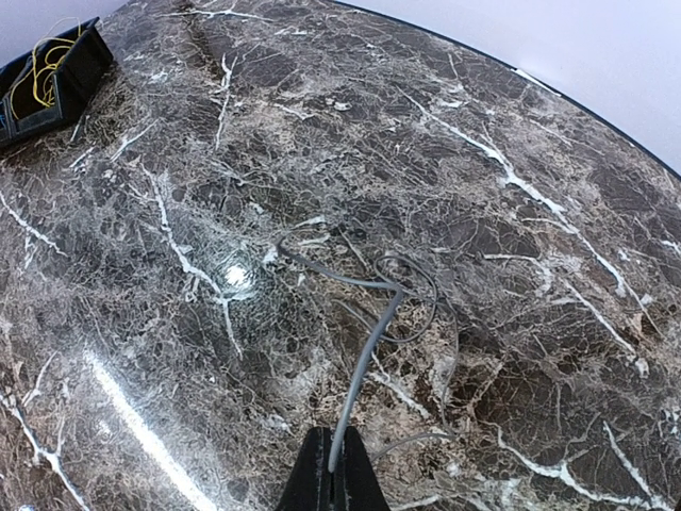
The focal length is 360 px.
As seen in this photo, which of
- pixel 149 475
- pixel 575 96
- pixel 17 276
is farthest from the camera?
pixel 575 96

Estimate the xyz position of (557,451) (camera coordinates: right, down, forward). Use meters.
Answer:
(0.152, 0.130, 0.187)

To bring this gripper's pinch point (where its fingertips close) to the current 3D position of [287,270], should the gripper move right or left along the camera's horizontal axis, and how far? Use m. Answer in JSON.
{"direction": "left", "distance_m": 0.031}

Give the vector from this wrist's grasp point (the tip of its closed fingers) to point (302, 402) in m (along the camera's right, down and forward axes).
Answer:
(-0.018, 0.043, 0.131)

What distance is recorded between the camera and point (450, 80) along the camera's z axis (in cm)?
33.2

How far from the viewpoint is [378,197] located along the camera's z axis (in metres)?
0.282

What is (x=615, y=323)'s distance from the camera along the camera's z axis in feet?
0.707

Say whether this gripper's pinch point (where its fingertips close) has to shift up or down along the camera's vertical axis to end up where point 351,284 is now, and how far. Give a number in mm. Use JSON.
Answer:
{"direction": "up", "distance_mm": 32}

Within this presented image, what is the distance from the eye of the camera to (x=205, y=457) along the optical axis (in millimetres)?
214

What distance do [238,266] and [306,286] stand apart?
0.184 feet

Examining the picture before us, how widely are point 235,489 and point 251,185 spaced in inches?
9.28

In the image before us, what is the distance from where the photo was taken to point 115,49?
18.43 inches

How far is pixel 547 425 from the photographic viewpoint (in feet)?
0.644

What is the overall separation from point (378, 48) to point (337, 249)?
255 mm

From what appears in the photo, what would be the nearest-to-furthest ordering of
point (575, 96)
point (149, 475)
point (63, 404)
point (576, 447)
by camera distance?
point (576, 447), point (149, 475), point (63, 404), point (575, 96)

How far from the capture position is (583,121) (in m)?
0.295

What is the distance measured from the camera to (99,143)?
363 millimetres

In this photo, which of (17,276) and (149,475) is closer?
(149,475)

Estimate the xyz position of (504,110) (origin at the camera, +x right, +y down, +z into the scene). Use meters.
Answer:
(0.170, -0.142, 0.309)

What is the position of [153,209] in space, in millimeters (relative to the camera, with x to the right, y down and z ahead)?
(-162, -43, 306)

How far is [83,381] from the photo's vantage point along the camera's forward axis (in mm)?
244

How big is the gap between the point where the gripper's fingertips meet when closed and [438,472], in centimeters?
14.9

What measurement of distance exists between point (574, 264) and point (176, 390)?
1.026ft

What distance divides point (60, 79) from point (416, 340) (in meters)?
0.499

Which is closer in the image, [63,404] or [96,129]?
[63,404]

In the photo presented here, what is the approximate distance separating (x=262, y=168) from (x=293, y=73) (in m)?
0.133

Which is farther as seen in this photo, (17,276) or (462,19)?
(462,19)
